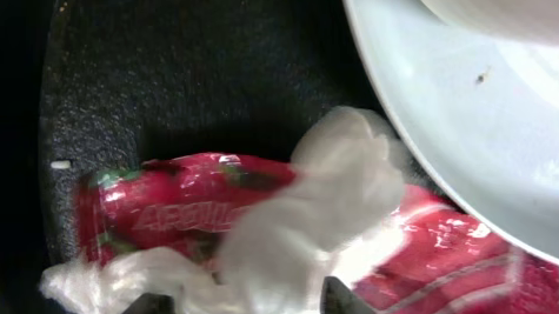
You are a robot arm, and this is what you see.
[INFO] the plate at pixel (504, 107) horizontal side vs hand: Right
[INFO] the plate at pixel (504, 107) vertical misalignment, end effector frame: Up by 42 mm
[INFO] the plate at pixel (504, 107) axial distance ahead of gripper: 25 mm
